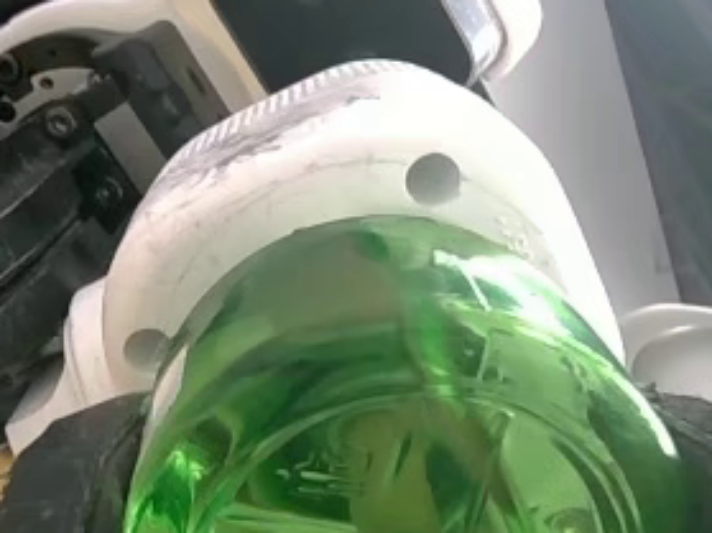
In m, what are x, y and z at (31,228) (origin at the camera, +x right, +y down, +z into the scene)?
(-0.049, -0.006, 0.152)

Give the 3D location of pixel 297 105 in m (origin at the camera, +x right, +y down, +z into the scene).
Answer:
(-0.006, -0.017, 0.106)

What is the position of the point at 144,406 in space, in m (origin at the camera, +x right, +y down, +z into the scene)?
(-0.018, 0.012, 0.086)

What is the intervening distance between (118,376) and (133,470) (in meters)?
0.030

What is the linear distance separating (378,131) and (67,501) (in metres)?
0.048

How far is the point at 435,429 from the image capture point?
2.91 inches

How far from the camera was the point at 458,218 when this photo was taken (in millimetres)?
102

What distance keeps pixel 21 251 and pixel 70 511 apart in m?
0.082

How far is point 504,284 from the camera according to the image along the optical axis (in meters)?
0.082

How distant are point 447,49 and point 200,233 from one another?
8.4cm

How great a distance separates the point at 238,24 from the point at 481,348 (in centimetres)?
11.8

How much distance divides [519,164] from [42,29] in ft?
0.382

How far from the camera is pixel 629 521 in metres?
0.074

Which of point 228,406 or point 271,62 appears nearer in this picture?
point 228,406

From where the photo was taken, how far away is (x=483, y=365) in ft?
0.241

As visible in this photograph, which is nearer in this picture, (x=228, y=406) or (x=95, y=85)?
(x=228, y=406)

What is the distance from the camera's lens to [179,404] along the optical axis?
75mm

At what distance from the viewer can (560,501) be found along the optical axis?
0.074 metres

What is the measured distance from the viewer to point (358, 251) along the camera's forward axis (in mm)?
87

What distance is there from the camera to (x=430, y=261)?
0.085m

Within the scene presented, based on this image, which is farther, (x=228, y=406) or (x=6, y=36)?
(x=6, y=36)
